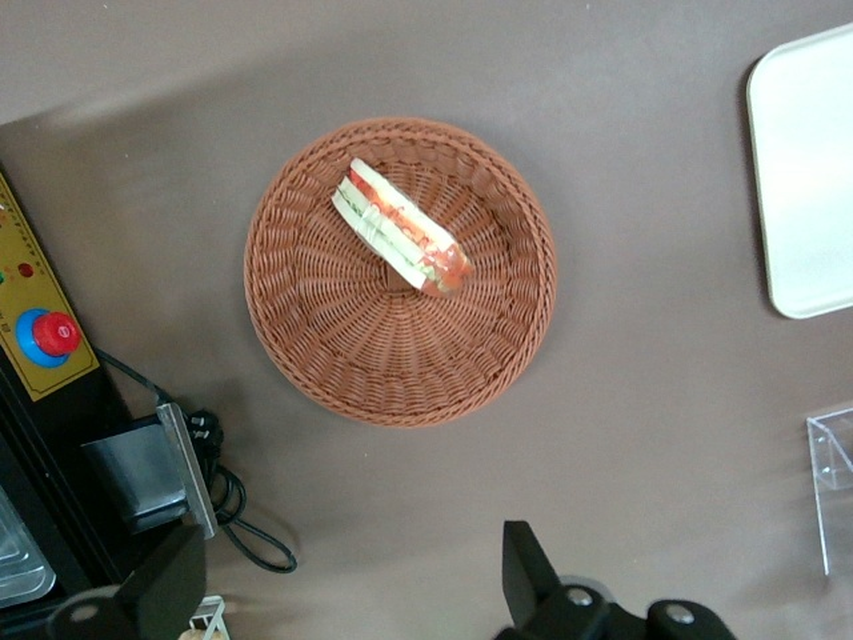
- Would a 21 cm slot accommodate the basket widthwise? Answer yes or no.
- No
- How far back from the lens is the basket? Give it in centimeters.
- 55.3 cm
